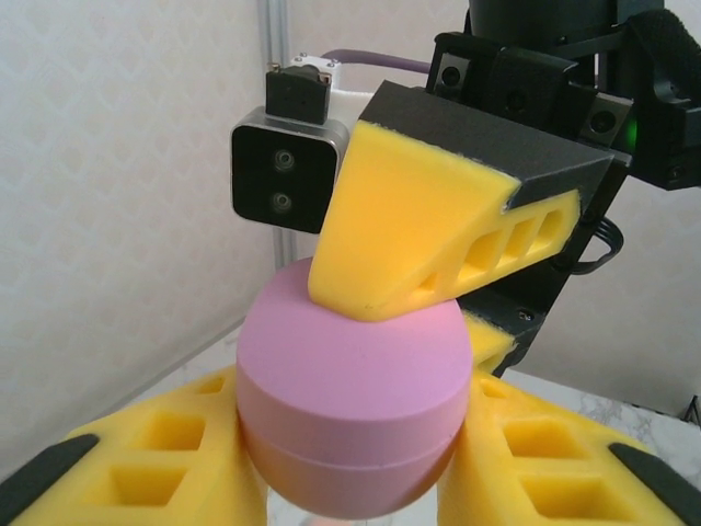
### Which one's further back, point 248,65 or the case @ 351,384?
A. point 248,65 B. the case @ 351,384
A.

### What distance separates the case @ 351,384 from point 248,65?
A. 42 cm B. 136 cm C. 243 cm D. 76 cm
D.

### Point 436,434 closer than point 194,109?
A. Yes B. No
A.

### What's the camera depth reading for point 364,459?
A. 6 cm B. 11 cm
A.

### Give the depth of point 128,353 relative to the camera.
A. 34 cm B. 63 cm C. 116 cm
B.

